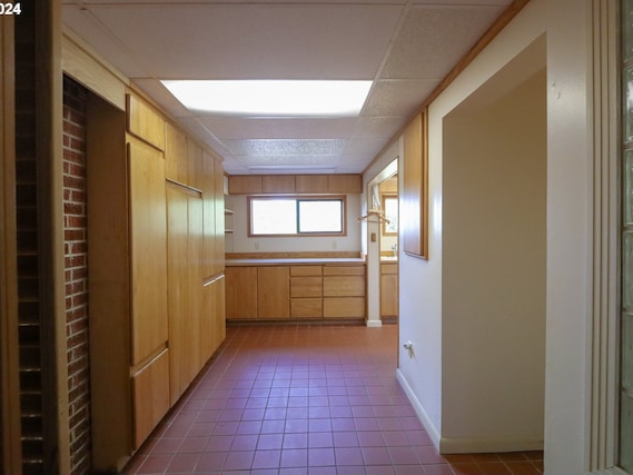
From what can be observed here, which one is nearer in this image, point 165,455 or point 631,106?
point 631,106

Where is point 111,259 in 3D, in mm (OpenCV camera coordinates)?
(-1073, 116, 1841)

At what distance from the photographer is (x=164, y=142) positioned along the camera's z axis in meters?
2.30

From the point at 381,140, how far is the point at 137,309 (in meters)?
2.34

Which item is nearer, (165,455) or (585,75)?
(585,75)

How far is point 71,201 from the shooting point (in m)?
1.72

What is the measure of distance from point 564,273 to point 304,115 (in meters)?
1.92

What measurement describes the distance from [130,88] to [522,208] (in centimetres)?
225

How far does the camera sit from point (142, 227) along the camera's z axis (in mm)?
1978

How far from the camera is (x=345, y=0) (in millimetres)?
1189

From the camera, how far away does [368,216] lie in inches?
184

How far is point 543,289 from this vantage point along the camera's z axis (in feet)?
6.21

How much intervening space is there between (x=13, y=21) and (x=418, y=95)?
1831mm

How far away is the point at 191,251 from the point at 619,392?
2632 mm

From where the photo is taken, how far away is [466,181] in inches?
74.2

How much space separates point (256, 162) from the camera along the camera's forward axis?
4.17 m

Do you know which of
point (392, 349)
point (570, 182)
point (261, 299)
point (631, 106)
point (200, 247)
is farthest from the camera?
point (261, 299)

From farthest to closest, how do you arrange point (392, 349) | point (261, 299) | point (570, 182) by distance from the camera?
1. point (261, 299)
2. point (392, 349)
3. point (570, 182)

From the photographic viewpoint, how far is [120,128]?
1.83m

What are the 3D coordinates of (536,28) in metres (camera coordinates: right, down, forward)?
(0.73, -0.69, 1.12)

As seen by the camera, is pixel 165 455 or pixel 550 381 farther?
pixel 165 455

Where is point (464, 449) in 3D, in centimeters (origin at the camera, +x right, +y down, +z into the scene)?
(85, 122, 195)

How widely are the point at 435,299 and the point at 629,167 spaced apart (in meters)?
1.32
